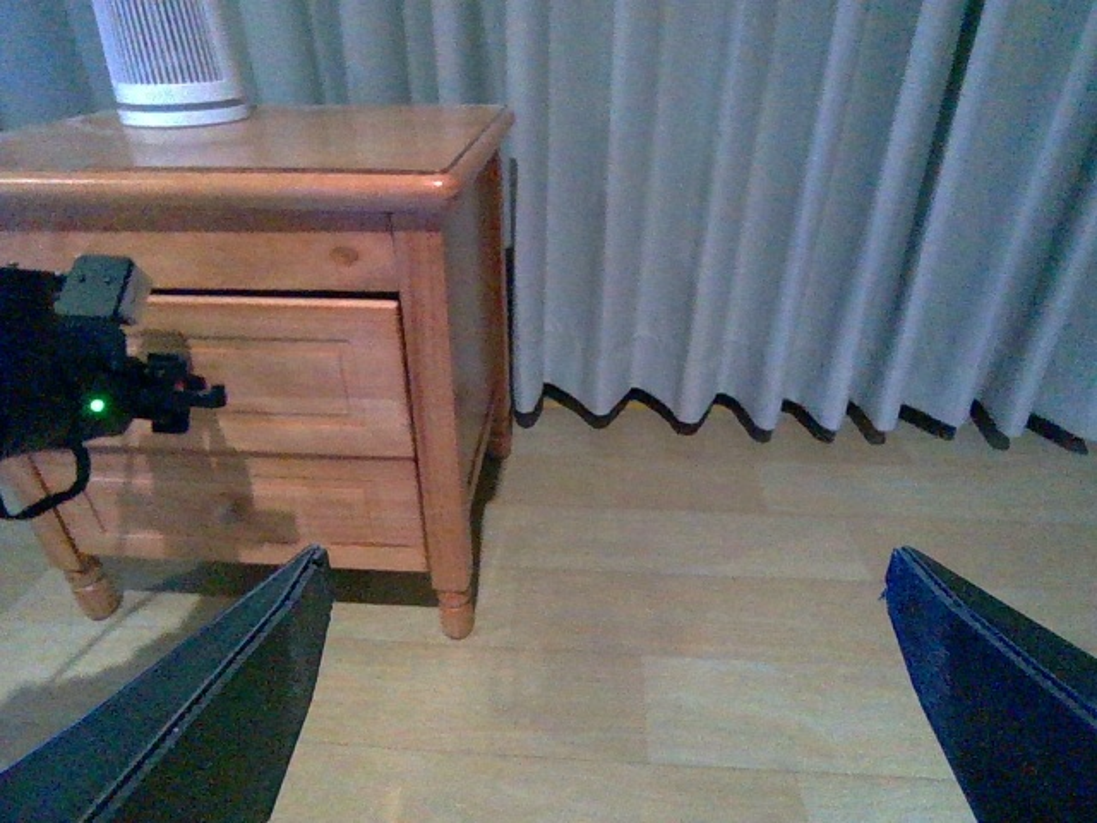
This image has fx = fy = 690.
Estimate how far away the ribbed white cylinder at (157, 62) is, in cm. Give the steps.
Real size ~ 11.7 cm
Endpoints: (108, 74), (230, 45)
Size in the image = sqrt((230 - 108)**2 + (74 - 45)**2) = 125 px
Depth = focal length * real size / size in the image = 690 * 11.7 / 125 = 64.6 cm
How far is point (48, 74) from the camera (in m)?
0.89
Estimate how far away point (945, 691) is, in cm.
8.8
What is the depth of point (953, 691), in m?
0.09
